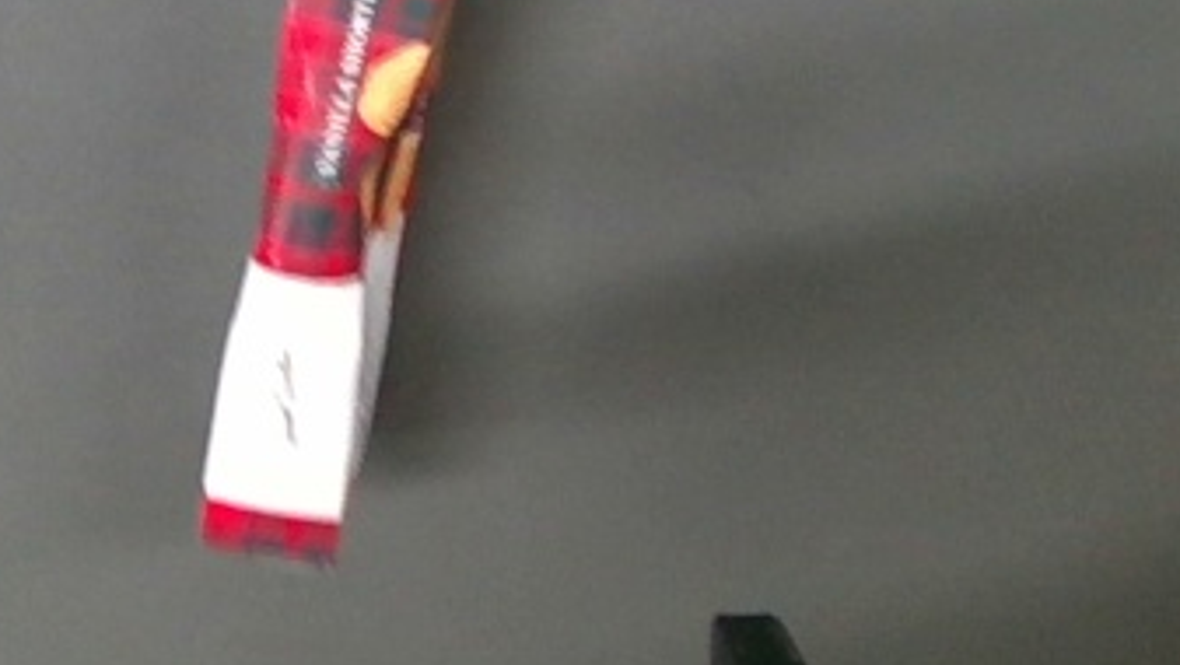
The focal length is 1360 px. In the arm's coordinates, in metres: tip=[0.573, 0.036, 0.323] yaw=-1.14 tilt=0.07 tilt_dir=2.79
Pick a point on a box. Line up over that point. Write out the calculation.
Box: at (344, 194)
Where the gripper would land: (404, 180)
Offset right in the image ≈ -0.013 m
Offset up in the image ≈ 0.007 m
Image right, in the arm's axes = (cos(yaw), sin(yaw)) = (cos(-1.14), sin(-1.14)) = (0.418, -0.909)
Image up, in the arm's axes = (-sin(yaw), cos(yaw)) = (0.909, 0.418)
Move = offset right × image right + offset up × image up = -0.013 × (0.418, -0.909) + 0.007 × (0.909, 0.418) = (0.001, 0.015) m
Target = tip + move = (0.573, 0.036) + (0.001, 0.015) = (0.574, 0.051) m
Distance to move = √(0.001² + 0.015²) = 0.015 m
Already lined up (within 0.02 m)? 0.015 < 0.02, so yes
